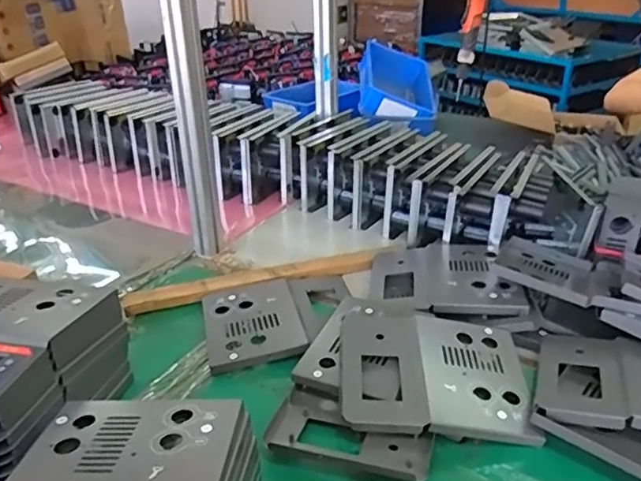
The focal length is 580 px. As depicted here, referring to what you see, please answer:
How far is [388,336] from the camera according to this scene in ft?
2.476

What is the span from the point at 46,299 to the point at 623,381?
0.683m

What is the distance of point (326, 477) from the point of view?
0.613 metres

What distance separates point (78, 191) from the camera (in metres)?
1.453

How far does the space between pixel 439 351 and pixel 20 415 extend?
0.467 meters

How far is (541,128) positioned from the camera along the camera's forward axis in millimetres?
1531

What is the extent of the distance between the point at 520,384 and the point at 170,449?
16.64 inches

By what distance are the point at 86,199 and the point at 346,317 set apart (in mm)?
906

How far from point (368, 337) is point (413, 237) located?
32.4cm

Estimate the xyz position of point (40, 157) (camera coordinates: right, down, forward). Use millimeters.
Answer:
(-739, -220, 1547)

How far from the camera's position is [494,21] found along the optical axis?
2536 millimetres

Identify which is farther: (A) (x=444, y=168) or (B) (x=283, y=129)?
(B) (x=283, y=129)

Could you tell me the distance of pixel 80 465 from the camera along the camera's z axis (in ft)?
1.618

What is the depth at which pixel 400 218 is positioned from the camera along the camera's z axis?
43.16 inches

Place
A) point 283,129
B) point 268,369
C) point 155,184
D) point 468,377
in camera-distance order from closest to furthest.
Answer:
point 468,377
point 268,369
point 283,129
point 155,184

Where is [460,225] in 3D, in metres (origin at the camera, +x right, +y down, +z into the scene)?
(0.245, -0.025, 1.010)

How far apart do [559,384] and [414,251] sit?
0.354 metres

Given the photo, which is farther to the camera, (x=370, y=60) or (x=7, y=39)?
(x=7, y=39)

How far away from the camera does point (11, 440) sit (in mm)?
550

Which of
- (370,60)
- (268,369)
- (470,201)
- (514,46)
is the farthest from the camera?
(514,46)

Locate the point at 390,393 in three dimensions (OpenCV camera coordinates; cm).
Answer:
(8.1, 17.8, 67.2)

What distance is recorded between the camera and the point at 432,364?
0.701 meters

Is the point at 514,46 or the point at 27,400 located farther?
the point at 514,46
